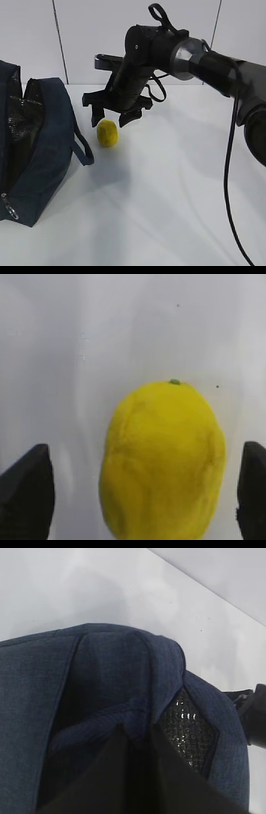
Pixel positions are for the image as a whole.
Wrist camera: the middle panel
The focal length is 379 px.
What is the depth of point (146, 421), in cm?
13.3
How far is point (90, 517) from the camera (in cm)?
18.8
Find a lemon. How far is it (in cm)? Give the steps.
Pixel: (161, 467)
Edge pixels: (102, 461), (223, 478)
Span in the image = sqrt((223 - 102)**2 + (478 - 461)**2) = 122 px
Physical span ~ 4.5 cm
Distance from the camera = focal length * physical span / span in the image = 379 * 4.5 / 122 = 14.0 cm
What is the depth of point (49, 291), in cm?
18.5
